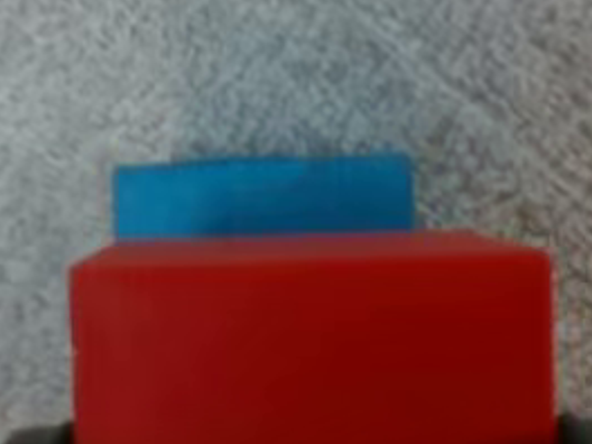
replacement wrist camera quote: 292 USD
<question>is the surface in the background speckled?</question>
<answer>Yes, the background surface has a speckled texture.</answer>
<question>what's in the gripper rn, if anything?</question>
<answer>looks like a red block</answer>
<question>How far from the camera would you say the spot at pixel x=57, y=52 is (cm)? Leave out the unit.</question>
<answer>22.3</answer>
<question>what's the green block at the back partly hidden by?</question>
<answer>it's blue, not green; hidden by the block in front</answer>
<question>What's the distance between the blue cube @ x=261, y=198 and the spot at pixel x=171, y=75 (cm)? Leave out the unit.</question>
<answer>4.5</answer>
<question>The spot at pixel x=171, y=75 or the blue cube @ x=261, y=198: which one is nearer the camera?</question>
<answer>blue cube @ x=261, y=198</answer>
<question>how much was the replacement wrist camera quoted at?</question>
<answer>292 USD</answer>
